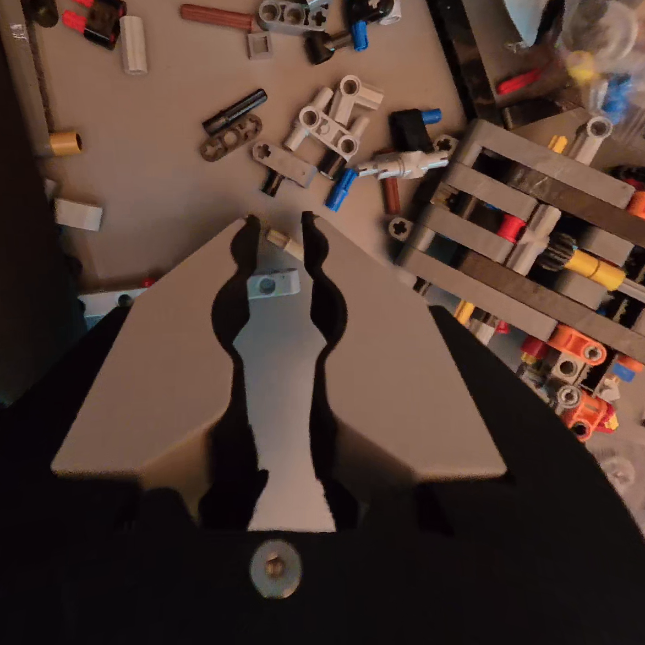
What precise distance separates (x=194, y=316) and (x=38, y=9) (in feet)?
0.39

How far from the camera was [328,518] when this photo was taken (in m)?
0.19

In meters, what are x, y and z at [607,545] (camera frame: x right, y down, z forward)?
(0.035, 0.027, 0.064)

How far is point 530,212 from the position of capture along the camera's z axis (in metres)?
0.15

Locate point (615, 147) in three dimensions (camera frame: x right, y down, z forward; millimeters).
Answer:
(111, -69, 174)

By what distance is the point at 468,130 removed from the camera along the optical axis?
147 millimetres

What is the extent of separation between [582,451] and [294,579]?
4.7cm

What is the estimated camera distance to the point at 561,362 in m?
0.16

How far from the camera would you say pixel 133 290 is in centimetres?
14.5

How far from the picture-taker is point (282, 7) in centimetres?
13.2

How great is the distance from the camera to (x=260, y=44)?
137mm

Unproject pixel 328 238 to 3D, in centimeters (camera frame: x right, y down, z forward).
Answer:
(0.1, -2.3, 11.6)

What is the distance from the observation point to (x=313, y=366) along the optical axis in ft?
0.57

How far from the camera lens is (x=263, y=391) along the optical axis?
0.569ft

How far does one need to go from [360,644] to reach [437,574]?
1.1 cm
